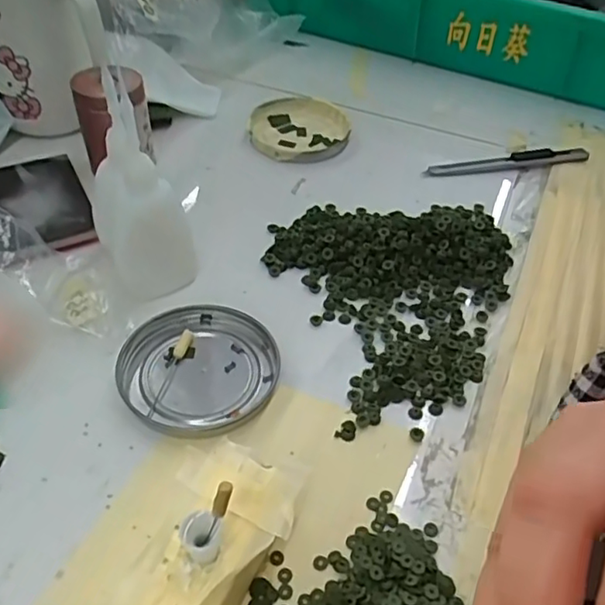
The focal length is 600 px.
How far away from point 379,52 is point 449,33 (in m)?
0.076

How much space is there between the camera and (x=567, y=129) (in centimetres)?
50.6

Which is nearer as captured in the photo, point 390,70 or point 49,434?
point 49,434

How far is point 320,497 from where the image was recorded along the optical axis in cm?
26.6

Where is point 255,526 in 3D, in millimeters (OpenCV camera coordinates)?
(-18, 84, 224)

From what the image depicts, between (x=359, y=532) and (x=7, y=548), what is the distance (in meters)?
0.145

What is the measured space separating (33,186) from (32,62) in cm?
8.7

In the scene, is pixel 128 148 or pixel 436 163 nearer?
pixel 128 148

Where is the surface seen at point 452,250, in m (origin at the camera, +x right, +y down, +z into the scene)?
(0.093, -0.032, 0.370)

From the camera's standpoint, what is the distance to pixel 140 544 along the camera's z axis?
9.85 inches

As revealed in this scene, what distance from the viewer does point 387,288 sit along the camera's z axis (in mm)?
357

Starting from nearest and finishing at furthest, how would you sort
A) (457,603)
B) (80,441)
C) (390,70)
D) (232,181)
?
1. (457,603)
2. (80,441)
3. (232,181)
4. (390,70)

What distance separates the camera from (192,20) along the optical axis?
1.734ft

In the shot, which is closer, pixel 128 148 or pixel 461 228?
pixel 128 148

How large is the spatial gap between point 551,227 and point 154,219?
255 mm

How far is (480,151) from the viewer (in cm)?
47.0

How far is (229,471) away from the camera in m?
0.238

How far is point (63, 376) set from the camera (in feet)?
1.007

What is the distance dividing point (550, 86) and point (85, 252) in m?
0.423

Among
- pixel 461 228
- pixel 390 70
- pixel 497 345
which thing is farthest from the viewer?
pixel 390 70

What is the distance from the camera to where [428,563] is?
0.804 feet

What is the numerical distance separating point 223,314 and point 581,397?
0.187 meters

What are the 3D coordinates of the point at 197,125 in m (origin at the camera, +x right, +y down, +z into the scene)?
(-0.083, -0.140, 0.485)
